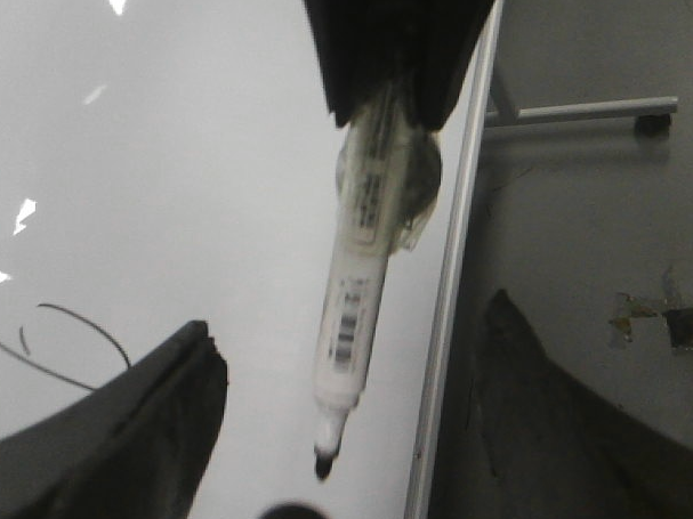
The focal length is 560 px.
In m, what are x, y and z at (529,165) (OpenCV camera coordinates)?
(0.402, -0.206, 1.226)

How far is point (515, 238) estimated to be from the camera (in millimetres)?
1181

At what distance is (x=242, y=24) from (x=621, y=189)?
96.6 cm

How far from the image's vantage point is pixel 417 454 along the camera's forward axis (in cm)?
39.3

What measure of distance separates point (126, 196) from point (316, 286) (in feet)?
0.425

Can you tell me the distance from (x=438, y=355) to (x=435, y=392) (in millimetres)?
27

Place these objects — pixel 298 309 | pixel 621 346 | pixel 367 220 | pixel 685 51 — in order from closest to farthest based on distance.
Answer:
pixel 367 220 → pixel 298 309 → pixel 621 346 → pixel 685 51

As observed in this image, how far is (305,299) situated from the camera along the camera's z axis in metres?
0.368

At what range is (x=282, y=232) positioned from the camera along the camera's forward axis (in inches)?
14.38

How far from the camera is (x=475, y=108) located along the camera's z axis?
46.4 centimetres

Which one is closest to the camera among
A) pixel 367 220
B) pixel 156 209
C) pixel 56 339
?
pixel 367 220

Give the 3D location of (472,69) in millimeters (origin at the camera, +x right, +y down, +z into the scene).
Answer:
(107, -163, 472)

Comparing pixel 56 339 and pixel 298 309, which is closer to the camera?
pixel 56 339

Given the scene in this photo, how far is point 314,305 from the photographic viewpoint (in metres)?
0.370

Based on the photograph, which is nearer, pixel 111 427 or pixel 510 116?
pixel 111 427

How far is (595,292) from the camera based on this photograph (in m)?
1.068

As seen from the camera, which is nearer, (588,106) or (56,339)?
(56,339)

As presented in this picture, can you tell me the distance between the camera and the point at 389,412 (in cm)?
38.6

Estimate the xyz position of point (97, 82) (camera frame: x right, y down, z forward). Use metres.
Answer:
(-0.144, -0.103, 0.324)

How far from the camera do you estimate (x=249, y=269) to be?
0.353 meters

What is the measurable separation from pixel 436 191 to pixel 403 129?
22 millimetres

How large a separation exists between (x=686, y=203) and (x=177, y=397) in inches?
45.85
